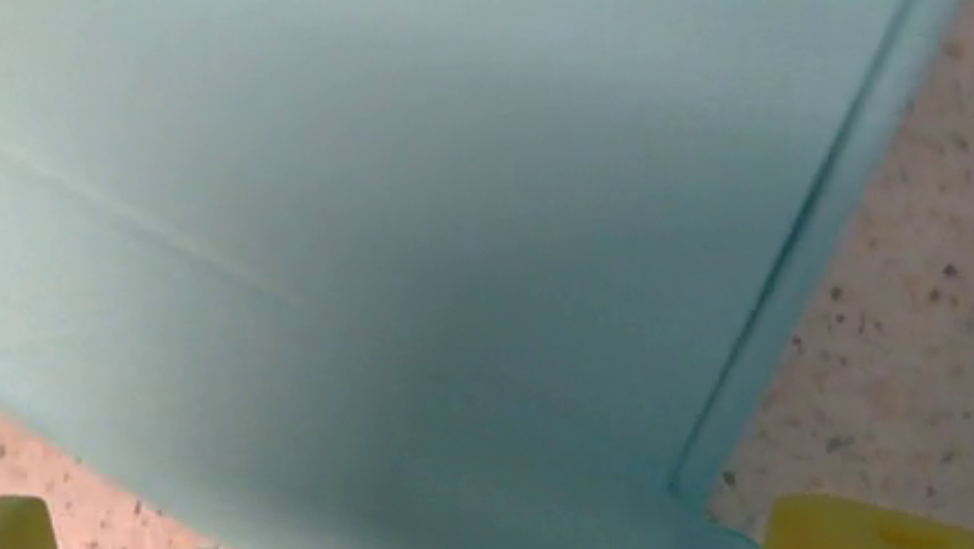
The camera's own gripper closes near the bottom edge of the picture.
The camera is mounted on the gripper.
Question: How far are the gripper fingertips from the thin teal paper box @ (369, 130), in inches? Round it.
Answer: 3 in

